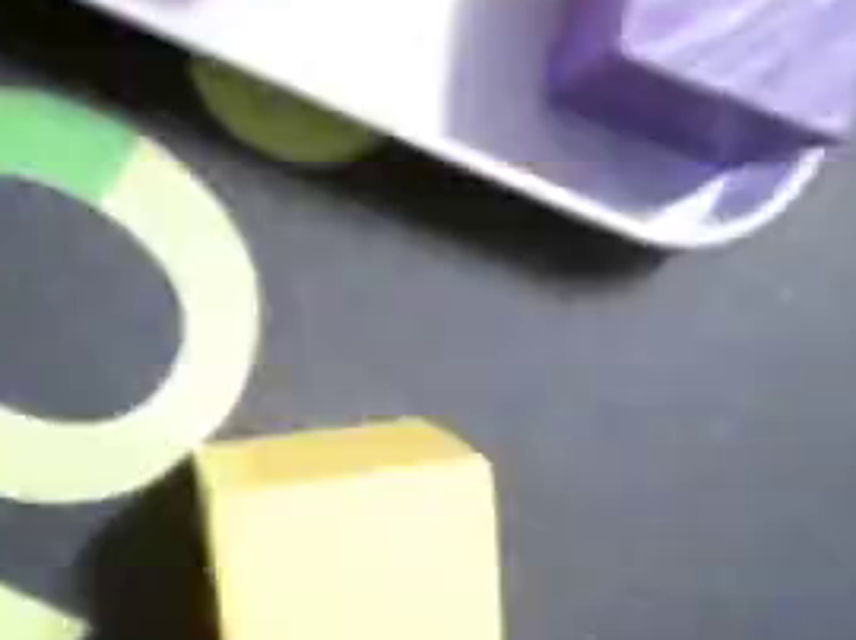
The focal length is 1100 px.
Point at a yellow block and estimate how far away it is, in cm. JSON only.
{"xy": [350, 537], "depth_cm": 10.4}
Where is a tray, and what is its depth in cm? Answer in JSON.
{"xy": [407, 4], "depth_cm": 11.6}
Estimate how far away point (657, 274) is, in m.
0.130
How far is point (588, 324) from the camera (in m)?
0.129
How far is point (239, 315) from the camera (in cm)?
11.8
